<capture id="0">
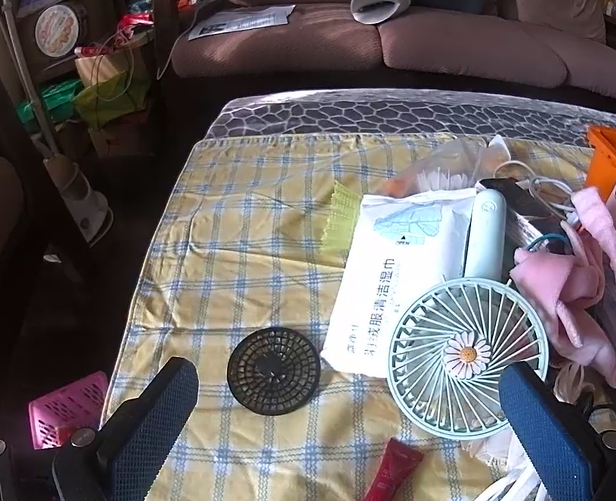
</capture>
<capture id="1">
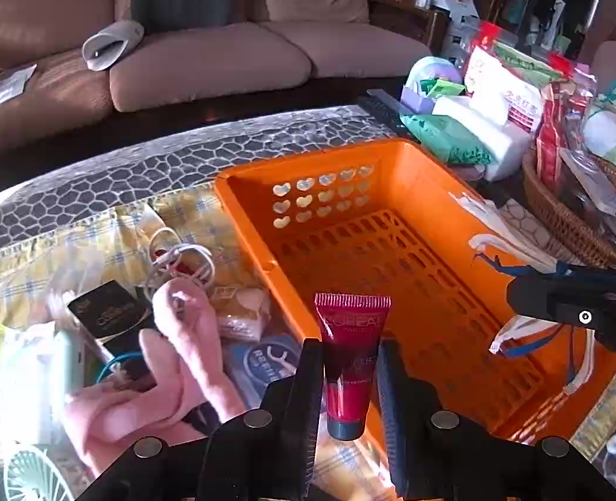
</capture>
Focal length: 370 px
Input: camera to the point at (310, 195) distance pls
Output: 37.9 centimetres
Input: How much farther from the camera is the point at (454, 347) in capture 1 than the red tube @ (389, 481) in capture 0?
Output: 12.8 centimetres
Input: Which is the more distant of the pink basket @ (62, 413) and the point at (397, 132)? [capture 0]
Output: the pink basket @ (62, 413)
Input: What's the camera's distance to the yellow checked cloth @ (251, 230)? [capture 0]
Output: 33.3 centimetres
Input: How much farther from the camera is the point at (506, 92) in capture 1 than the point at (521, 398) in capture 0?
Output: 46.2 centimetres
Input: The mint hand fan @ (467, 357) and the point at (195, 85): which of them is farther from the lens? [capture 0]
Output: the point at (195, 85)
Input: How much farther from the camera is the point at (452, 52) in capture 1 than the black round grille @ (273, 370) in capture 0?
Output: 148.6 centimetres
